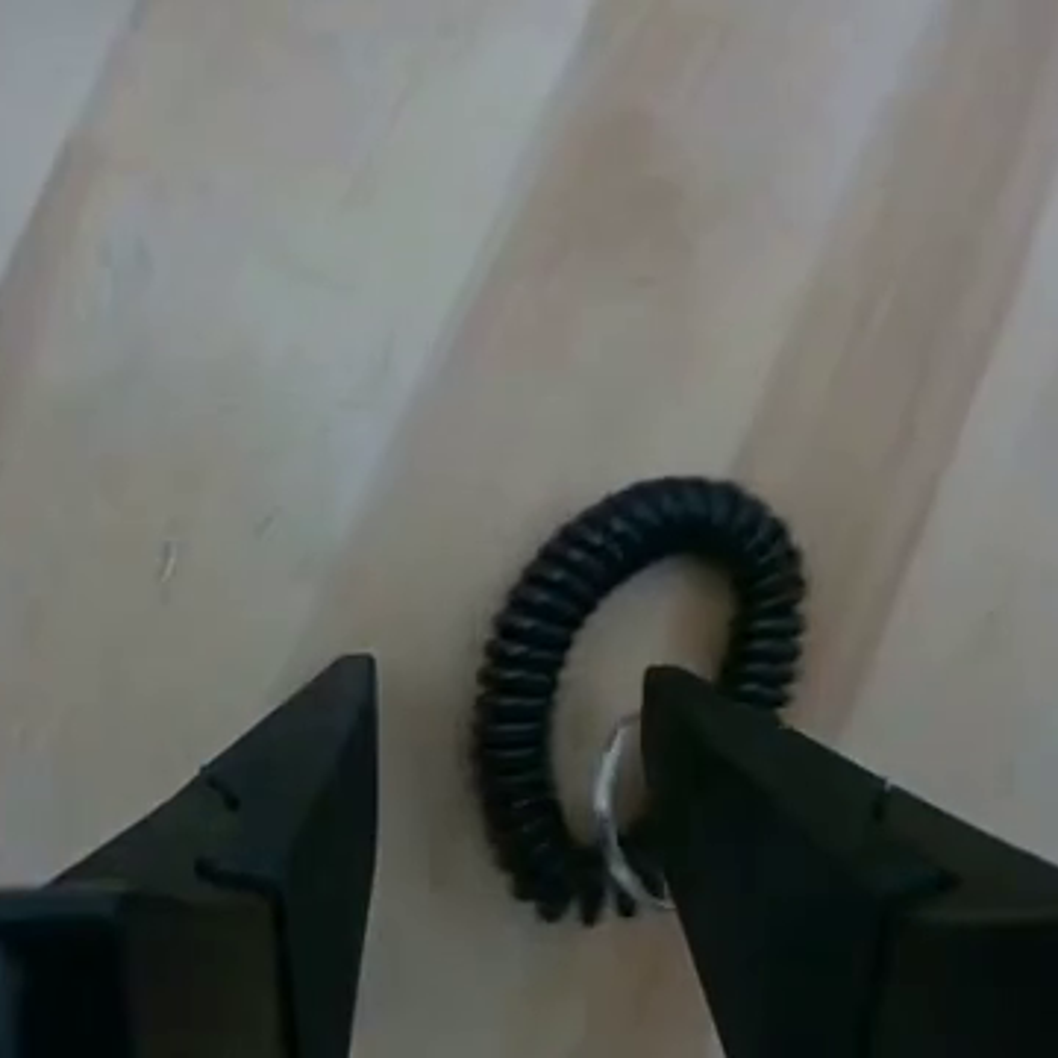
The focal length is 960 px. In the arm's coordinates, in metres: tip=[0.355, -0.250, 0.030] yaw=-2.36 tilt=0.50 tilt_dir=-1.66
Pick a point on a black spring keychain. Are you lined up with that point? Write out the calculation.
Black spring keychain: at (674, 515)
Going straight down, the gripper lands at: (494, 692)
Error right in the image: about 0.023 m
Error up in the image: about 0.022 m
Image right, in the arm's axes = (cos(yaw), sin(yaw)) = (cos(-2.36), sin(-2.36)) = (-0.710, -0.704)
Image up, in the arm's axes = (-sin(yaw), cos(yaw)) = (0.704, -0.710)
Move = error right * image right + error up * image up = 0.023 * (-0.710, -0.704) + 0.022 * (0.704, -0.710) = (-0.001, -0.032) m
Target = tip + move = (0.355, -0.250) + (-0.001, -0.032) = (0.354, -0.282) m
Length of the move = sqrt((-0.001)^2 + (-0.032)^2) = 0.032 m
Lined up (within 0.02 m)? 0.032 >= 0.02, so no
